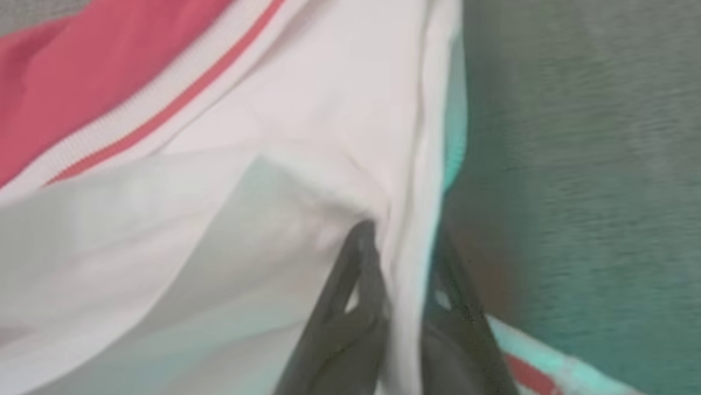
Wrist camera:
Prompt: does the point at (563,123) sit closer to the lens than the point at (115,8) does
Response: Yes

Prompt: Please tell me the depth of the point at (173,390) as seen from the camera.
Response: 12.8 cm from the camera.

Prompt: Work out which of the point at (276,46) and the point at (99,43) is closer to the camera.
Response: Looks like the point at (276,46).

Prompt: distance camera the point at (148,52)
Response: Looks like 15.8 cm.

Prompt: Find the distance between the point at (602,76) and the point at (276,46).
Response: The distance is about 8.3 cm.

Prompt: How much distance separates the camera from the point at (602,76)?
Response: Looks like 14.4 cm.

